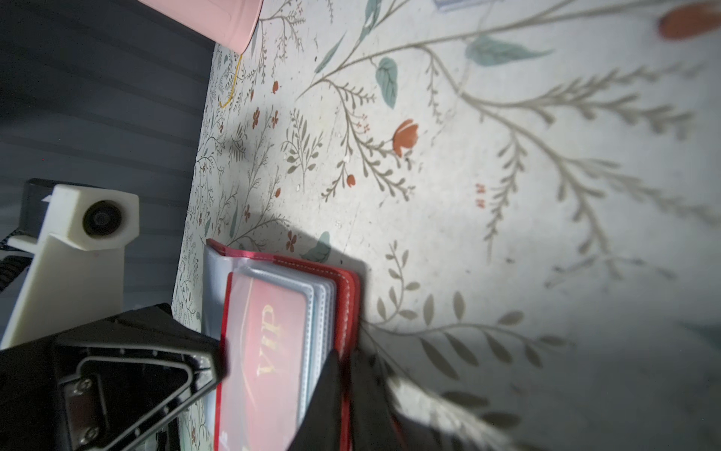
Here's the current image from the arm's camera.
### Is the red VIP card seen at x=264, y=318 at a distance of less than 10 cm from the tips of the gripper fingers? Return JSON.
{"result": true}

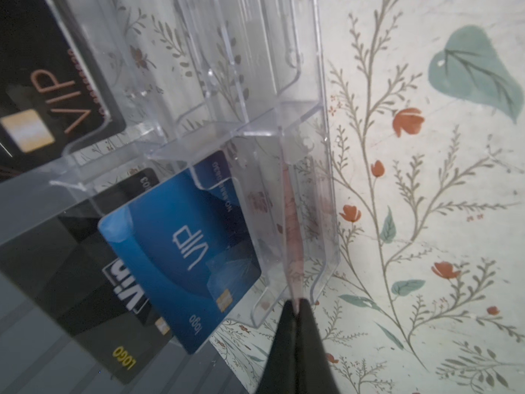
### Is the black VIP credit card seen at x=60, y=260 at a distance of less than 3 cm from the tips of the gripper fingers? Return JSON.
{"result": false}

